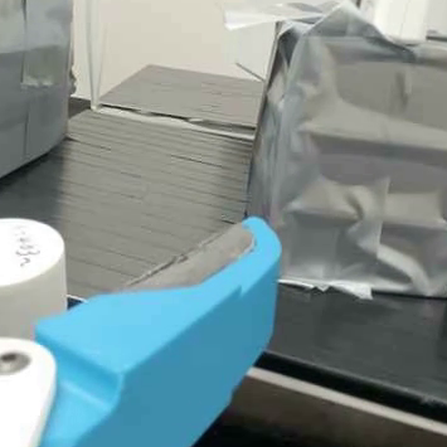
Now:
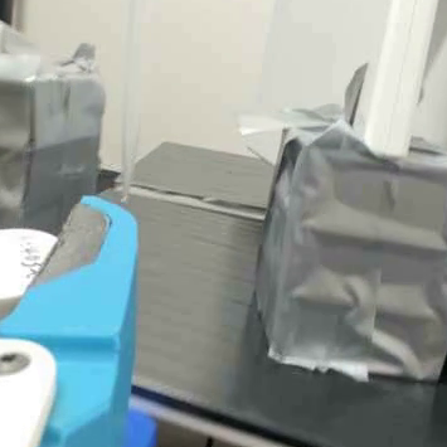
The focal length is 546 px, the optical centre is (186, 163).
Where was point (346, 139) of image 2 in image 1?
[353, 21]
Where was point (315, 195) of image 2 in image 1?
[314, 93]
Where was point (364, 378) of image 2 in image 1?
[367, 296]
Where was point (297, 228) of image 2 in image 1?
[294, 133]
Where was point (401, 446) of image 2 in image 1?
[412, 368]
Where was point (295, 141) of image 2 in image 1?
[290, 32]
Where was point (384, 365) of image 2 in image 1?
[390, 282]
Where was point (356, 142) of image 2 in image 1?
[365, 26]
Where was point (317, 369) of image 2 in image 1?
[316, 288]
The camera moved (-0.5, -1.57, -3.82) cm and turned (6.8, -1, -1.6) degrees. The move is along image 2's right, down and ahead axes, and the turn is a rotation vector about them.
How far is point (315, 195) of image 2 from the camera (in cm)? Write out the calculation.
In image 1: (314, 93)
Lens distortion: small
With the camera's turn undone = (314, 93) rotated by (-6.8, 1, 1.6) degrees = (324, 162)
Parallax in y = 162 - 195 = -33 px
Pixels from centre = 162 - 163 = -1 px
Depth = (focal length × move down - pixels from centre × move ahead) / parallax = (546 × (-1.57) - (-1) × (-3.82)) / (-33) = (-857.22 - 3.82) / (-33) = -861.04 / (-33) = 26.1 cm
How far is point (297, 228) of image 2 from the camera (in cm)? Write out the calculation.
In image 1: (294, 133)
Lens distortion: small
With the camera's turn undone = (294, 133) rotated by (-6.8, 1, 1.6) degrees = (304, 201)
Parallax in y = 201 - 228 = -27 px
Pixels from centre = 201 - 163 = 38 px
Depth = (focal length × move down - pixels from centre × move ahead) / parallax = (546 × (-1.57) - 38 × (-3.82)) / (-27) = (-857.22 - (-145.16)) / (-27) = -712.06 / (-27) = 26.4 cm
